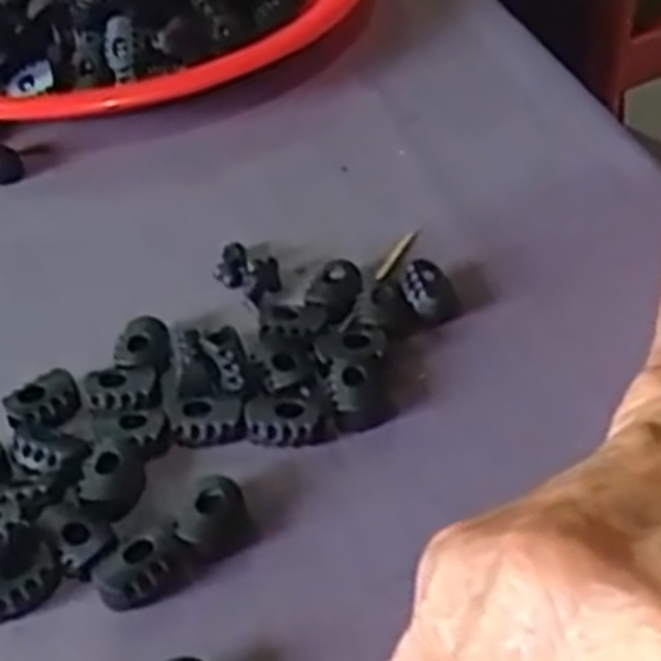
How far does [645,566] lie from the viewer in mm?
169

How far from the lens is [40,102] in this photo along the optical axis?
1.354ft

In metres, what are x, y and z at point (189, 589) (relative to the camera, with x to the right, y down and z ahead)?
(-0.035, 0.065, 0.275)

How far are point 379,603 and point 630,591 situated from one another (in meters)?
0.118

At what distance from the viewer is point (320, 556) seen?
0.285m

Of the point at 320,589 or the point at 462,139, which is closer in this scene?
the point at 320,589

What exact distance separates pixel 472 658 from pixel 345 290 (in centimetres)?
18.9

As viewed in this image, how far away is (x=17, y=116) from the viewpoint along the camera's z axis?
416 mm

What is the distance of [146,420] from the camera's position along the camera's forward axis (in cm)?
30.9

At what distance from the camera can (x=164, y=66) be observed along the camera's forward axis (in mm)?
426

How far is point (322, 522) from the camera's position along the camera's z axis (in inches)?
11.50

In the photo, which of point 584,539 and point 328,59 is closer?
point 584,539

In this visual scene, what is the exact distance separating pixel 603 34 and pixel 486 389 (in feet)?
1.662

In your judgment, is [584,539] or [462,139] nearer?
[584,539]

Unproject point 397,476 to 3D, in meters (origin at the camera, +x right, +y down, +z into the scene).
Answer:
(0.018, 0.040, 0.304)

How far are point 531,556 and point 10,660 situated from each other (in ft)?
0.489

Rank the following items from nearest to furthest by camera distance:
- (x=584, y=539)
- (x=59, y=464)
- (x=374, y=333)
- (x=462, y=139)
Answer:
1. (x=584, y=539)
2. (x=59, y=464)
3. (x=374, y=333)
4. (x=462, y=139)

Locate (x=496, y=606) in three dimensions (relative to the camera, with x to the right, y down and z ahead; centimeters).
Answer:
(2.6, 4.3, 17.2)

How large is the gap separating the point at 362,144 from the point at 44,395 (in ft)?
0.556

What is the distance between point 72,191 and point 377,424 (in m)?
0.168

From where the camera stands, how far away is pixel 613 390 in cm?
32.0

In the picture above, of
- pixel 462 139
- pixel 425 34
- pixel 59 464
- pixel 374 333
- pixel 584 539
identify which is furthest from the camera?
pixel 425 34

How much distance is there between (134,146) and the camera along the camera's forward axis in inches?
16.85
